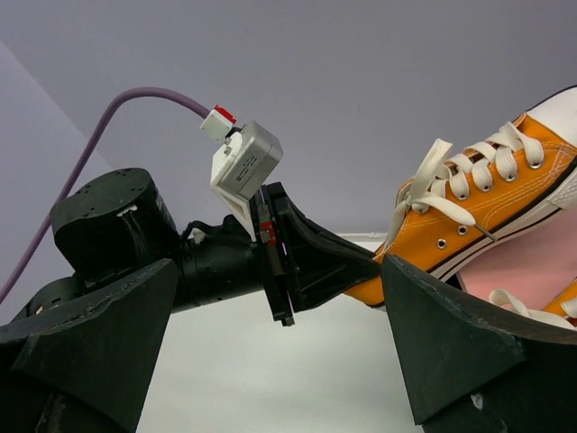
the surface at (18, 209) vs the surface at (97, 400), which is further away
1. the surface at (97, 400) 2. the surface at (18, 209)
2
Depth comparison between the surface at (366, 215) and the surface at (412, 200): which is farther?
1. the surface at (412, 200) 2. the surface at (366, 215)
2
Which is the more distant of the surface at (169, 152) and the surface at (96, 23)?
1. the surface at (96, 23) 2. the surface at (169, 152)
2
